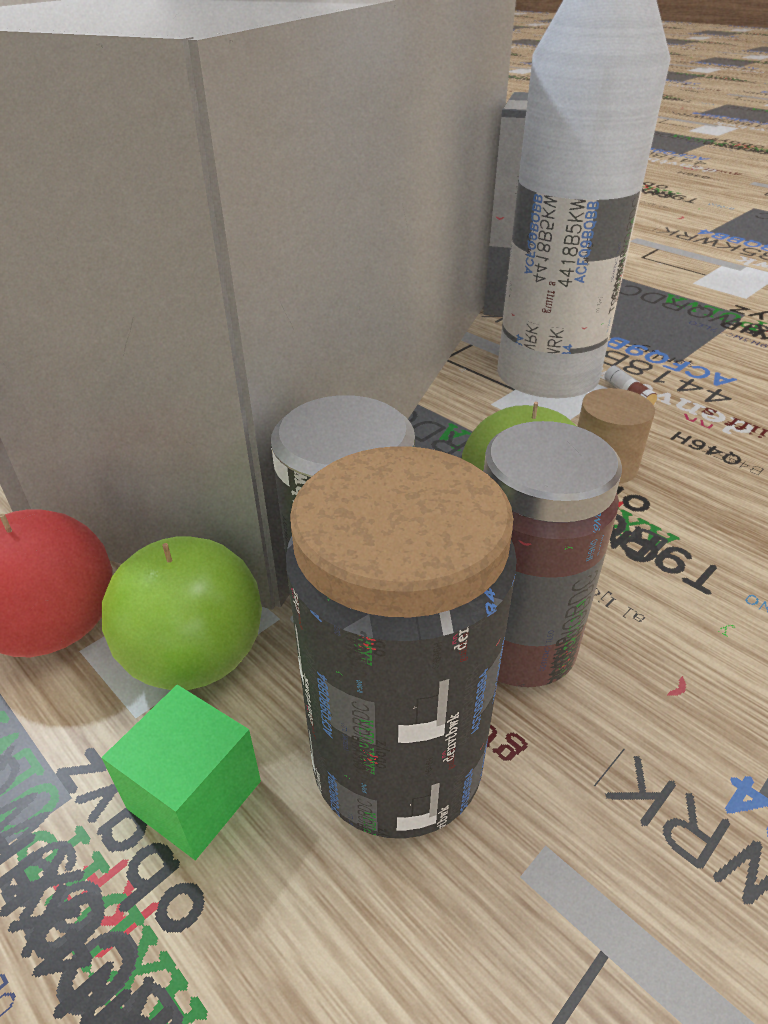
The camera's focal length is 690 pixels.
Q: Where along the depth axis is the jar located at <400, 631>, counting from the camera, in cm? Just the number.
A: 20.7
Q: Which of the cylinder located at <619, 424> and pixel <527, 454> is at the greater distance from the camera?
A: cylinder located at <619, 424>
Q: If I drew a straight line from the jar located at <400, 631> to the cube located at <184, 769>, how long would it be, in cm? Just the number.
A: 12.6
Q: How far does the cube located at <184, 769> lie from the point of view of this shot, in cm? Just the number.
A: 27.3
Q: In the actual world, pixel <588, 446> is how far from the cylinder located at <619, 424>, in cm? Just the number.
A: 17.0
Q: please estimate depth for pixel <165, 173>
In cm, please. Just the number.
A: 25.1
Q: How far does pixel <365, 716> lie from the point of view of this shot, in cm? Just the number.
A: 23.5
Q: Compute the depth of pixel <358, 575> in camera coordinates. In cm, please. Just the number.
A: 19.9
